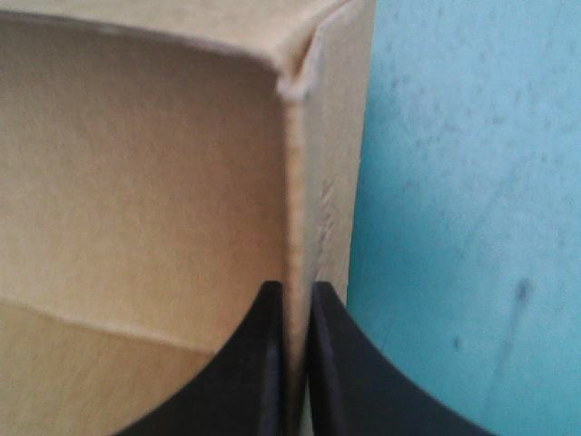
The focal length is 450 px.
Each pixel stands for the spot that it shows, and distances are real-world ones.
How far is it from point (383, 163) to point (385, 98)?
3.1cm

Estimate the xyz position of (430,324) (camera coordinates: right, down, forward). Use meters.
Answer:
(0.068, 0.062, 0.217)

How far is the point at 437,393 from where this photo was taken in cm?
21.8

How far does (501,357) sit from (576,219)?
0.234 feet

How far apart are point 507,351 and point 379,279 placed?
0.065 m

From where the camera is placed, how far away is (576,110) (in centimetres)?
19.9

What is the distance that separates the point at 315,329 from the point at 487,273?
0.479ft

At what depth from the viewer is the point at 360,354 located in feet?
0.272

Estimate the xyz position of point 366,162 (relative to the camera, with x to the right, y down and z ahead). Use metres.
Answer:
(0.038, -0.017, 0.221)

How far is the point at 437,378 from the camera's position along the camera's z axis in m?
0.217

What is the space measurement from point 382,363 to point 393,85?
0.533 feet

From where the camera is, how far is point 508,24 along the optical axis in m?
0.204

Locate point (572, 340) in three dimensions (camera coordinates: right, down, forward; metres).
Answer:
(0.127, 0.065, 0.204)

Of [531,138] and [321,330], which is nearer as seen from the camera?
[321,330]

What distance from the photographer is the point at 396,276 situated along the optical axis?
0.220m

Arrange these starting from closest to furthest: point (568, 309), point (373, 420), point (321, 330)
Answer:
point (373, 420) → point (321, 330) → point (568, 309)

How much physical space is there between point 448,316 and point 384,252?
42mm

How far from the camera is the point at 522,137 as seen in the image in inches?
8.06

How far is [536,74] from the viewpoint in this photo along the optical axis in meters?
0.202

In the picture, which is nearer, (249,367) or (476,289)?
(249,367)

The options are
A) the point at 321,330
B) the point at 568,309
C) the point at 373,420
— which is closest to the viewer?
the point at 373,420

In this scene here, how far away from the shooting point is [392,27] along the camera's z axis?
215 millimetres

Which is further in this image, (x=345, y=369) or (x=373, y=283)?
(x=373, y=283)
